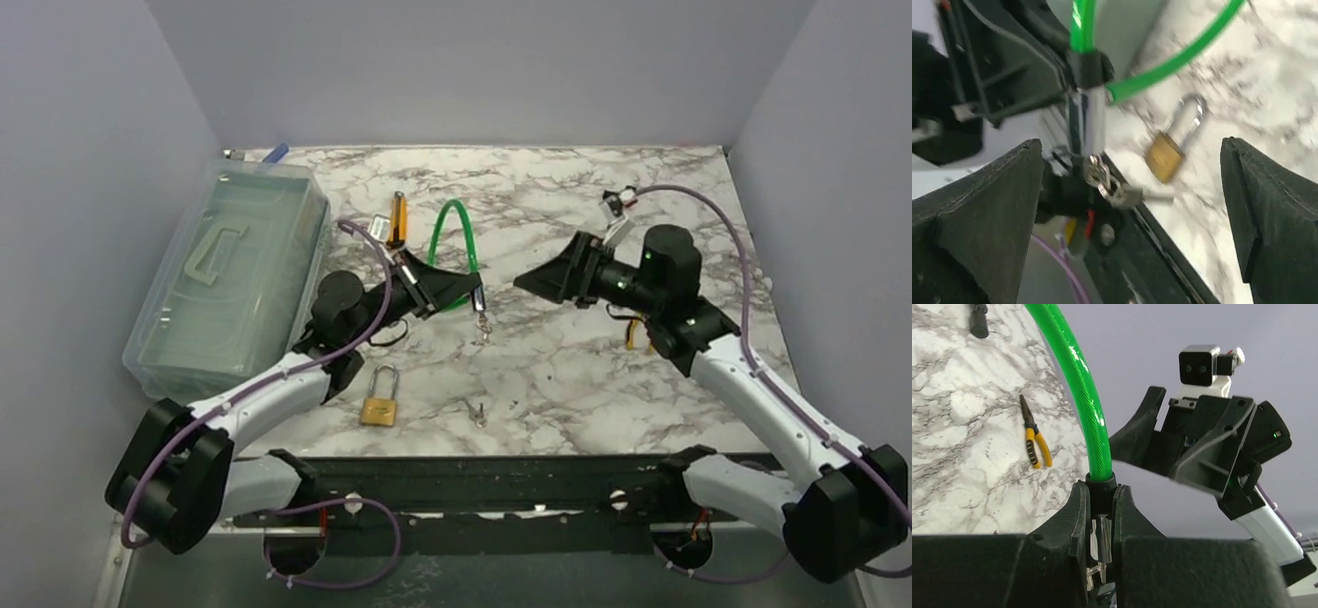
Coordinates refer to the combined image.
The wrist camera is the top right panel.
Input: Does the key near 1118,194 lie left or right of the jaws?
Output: left
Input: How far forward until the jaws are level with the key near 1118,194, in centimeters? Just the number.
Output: 2.4
